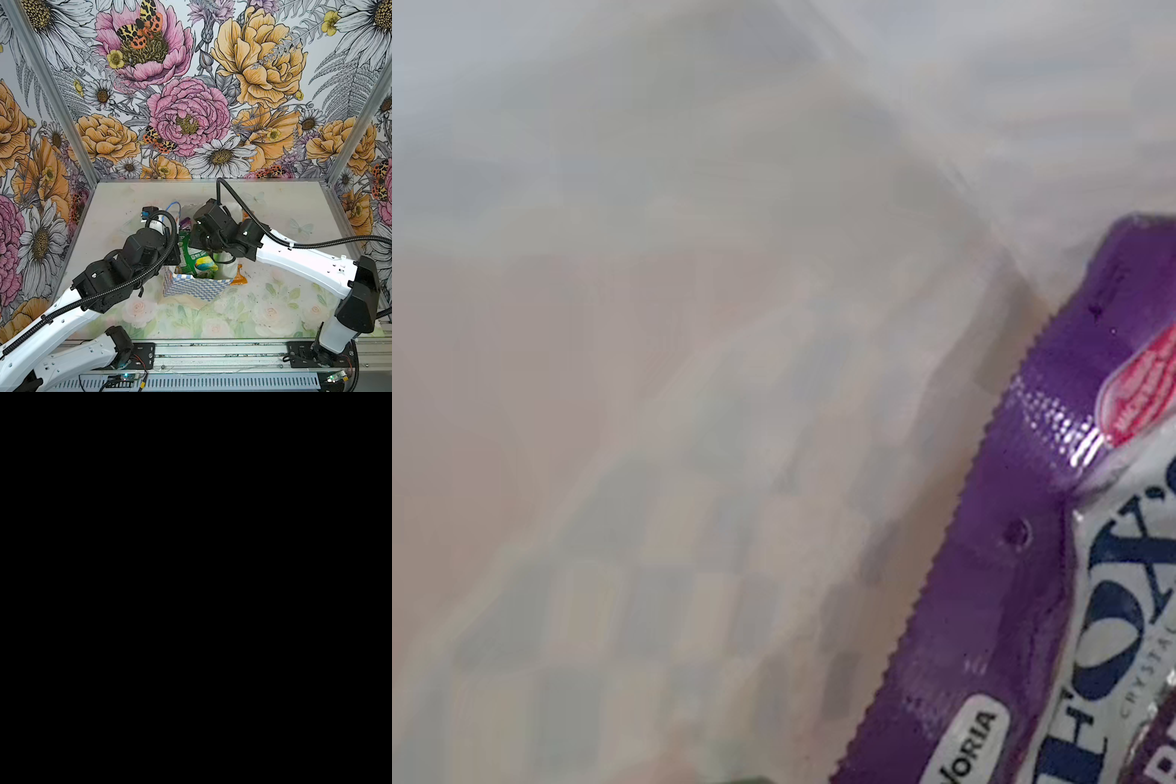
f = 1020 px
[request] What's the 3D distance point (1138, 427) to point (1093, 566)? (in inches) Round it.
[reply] 1
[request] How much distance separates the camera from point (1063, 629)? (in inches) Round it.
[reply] 6
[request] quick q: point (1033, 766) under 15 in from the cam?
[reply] Yep.
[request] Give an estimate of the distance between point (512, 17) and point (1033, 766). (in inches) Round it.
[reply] 5
